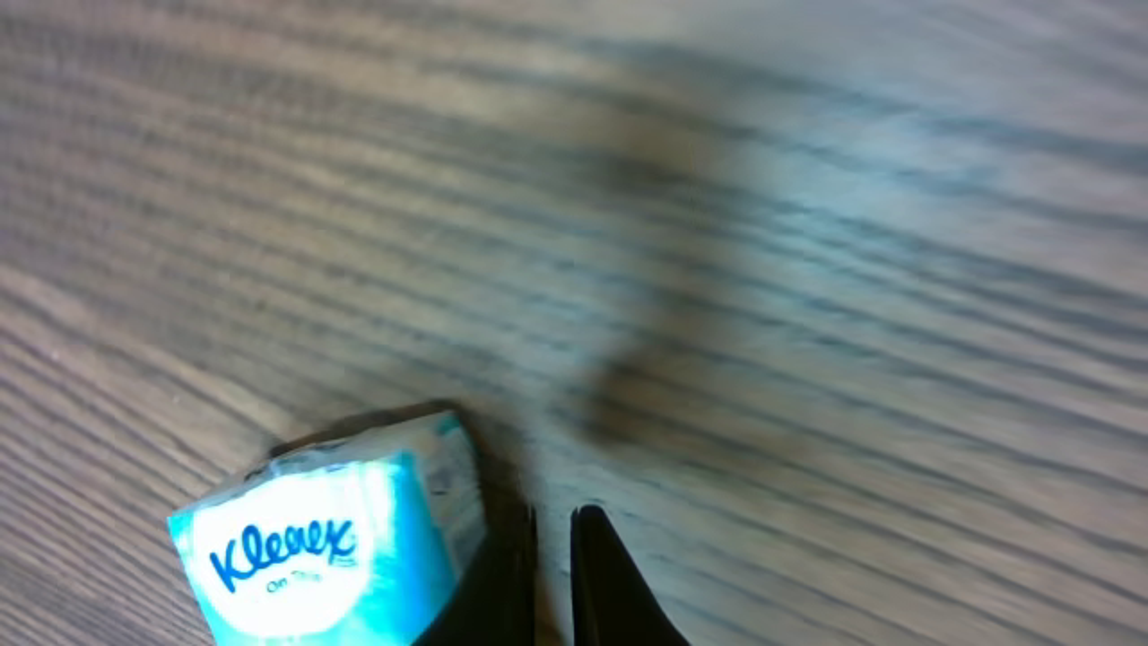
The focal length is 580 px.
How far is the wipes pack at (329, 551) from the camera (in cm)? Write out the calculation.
Real span: about 5.2 cm
Endpoints: (193, 588), (481, 512)
Apparent span = sqrt((481 - 193)^2 + (588 - 512)^2) = 298 px
Depth = focal length * real span / apparent span = 580 * 5.2 / 298 = 10.1 cm
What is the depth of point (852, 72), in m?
0.098
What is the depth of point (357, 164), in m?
0.116
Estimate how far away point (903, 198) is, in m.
0.100
